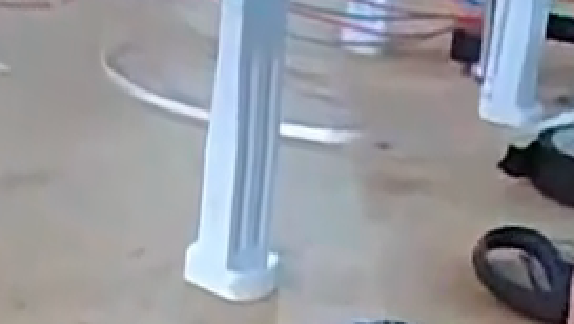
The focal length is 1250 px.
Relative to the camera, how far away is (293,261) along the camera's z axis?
39.7 centimetres

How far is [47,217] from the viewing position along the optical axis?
1.383 feet

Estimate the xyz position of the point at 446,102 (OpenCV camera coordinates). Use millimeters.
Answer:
(76, -29, 594)

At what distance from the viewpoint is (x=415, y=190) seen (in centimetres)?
47.6

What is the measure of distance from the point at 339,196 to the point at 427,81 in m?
0.168

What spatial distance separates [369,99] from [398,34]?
100mm

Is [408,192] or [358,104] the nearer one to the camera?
[408,192]

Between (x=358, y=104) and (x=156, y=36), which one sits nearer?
(x=358, y=104)

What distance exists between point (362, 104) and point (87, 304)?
213 millimetres

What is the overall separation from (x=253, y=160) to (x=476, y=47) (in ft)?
1.007

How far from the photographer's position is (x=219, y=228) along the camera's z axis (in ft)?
1.230

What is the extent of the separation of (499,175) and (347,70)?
0.535 feet

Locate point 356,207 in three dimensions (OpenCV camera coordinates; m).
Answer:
(0.026, 0.017, 0.464)

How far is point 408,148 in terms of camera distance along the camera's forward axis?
0.526 metres

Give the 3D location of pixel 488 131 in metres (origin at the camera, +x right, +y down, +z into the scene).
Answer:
(0.090, -0.014, 0.557)

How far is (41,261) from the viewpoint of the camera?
0.387 meters

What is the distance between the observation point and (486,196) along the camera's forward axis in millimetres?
483

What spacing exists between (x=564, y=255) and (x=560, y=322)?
0.044 meters

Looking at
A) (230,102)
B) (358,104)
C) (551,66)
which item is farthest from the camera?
(551,66)

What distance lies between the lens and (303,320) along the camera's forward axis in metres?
0.374

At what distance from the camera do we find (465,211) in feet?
1.538

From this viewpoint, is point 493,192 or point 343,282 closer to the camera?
point 343,282

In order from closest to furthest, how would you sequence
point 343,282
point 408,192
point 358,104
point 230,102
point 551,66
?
point 230,102
point 343,282
point 408,192
point 358,104
point 551,66
